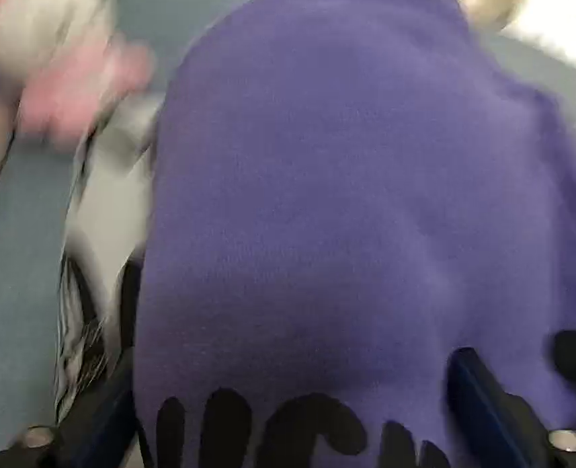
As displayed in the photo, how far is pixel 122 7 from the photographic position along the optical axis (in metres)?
0.52

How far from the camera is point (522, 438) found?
0.206ft

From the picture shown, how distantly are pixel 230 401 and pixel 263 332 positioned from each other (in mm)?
15

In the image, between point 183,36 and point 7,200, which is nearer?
point 7,200

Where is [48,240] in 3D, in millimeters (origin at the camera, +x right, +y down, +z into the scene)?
(-204, 4, 311)

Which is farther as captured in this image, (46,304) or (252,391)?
(46,304)

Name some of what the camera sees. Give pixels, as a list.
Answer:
- folded purple fleece sweatshirt (351, 259)

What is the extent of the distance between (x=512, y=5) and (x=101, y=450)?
1.02 metres

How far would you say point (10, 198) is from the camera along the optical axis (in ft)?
1.07

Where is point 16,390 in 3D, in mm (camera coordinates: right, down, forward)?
(-195, 110, 233)

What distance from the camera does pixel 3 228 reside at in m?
0.31

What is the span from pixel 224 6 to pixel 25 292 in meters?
0.50

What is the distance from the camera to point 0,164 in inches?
13.26

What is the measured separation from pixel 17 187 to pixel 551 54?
0.99 metres

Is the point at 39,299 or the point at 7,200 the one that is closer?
the point at 39,299

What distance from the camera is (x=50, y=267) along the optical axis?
0.30m

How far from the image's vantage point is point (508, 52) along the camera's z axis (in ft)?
2.17

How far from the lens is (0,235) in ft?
1.00
